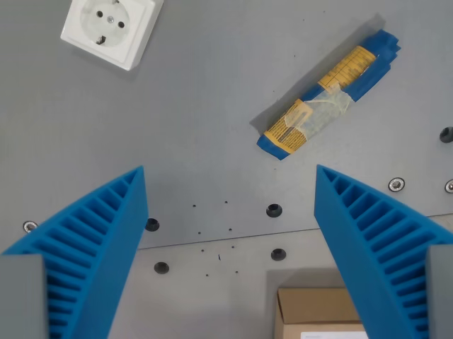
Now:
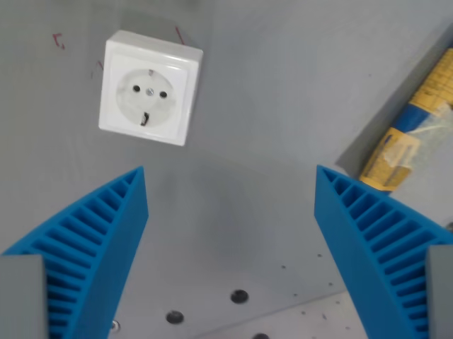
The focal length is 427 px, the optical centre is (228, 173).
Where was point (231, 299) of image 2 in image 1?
[144, 225]
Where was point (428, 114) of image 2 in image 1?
[323, 89]
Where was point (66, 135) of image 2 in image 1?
[30, 44]
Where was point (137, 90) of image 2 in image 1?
[100, 15]
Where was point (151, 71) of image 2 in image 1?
[115, 1]
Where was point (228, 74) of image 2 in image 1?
[179, 25]
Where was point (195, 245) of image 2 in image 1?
[123, 170]
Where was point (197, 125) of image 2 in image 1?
[145, 63]
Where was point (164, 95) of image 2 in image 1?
[122, 26]
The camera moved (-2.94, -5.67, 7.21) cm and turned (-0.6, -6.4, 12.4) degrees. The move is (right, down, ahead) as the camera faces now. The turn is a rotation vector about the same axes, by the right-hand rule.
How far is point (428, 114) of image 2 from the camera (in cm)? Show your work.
In image 1: (323, 89)
Lens distortion: small
Corrected for the turn = (323, 89) rotated by (0.6, 6.4, -12.4) degrees = (353, 58)
Disparity in x = 353 - 428 = -75 px
Pixels from centre = 353 - 228 = 125 px
Depth = (focal length * move right - pixels from centre * move ahead) / disparity = (427 * (-2.94) - 125 * 7.21) / (-75) = (-1255.38 - 901.25) / (-75) = -2156.63 / (-75) = 28.8 cm
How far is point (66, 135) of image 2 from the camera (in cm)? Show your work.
In image 1: (30, 44)
Lens distortion: small
Corrected for the turn = (30, 44) rotated by (0.6, 6.4, -12.4) degrees = (62, 84)
Disparity in y = 84 - 135 = -51 px
Pixels from centre = 84 - 173 = -89 px
Depth = (focal length * move down - pixels from centre * move ahead) / disparity = (427 * (-5.67) - (-89) * 7.21) / (-51) = (-2421.09 - (-641.69)) / (-51) = -1779.4 / (-51) = 34.9 cm
